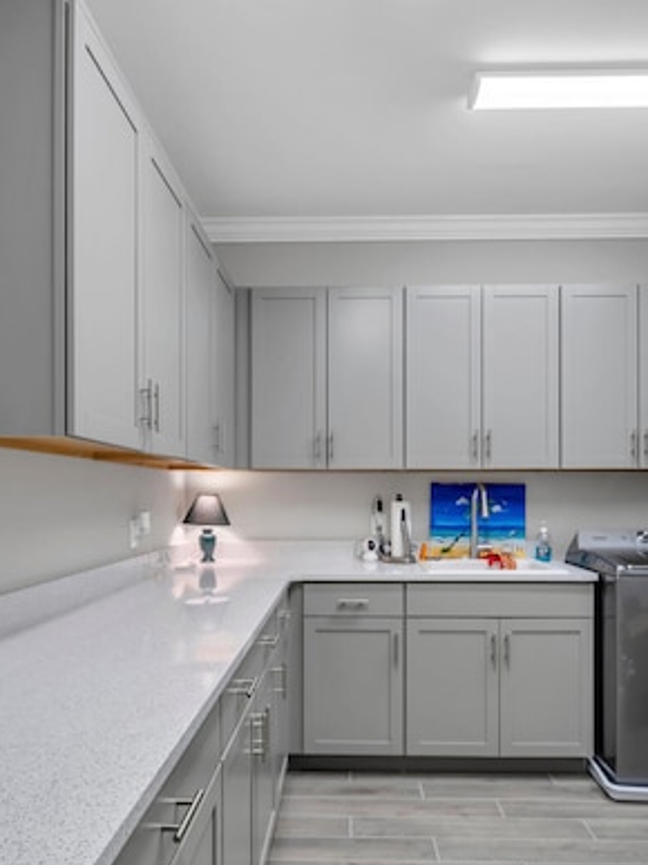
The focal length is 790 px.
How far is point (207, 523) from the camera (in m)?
3.946
